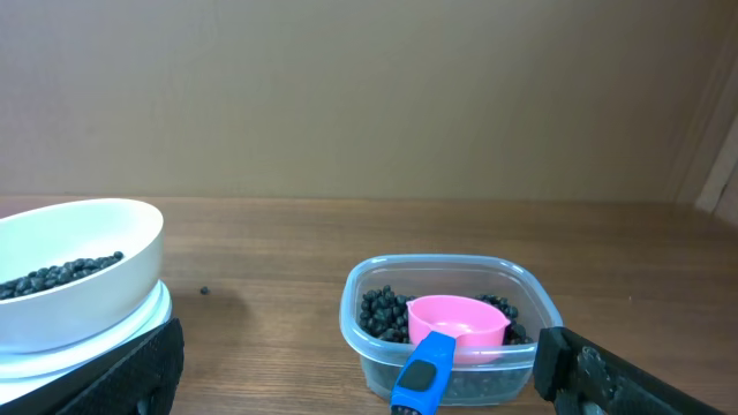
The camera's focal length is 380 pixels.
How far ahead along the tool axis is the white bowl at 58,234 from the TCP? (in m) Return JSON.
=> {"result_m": 0.252}
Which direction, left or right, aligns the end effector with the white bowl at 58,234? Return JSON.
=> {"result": "left"}
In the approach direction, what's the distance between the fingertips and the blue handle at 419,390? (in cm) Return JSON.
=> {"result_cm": 6.0}
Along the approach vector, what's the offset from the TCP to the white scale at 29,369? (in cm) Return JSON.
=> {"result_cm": 12.5}
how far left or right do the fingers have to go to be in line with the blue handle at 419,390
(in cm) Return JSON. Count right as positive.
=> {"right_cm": 2.7}
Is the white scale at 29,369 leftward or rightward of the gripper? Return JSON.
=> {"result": "left"}
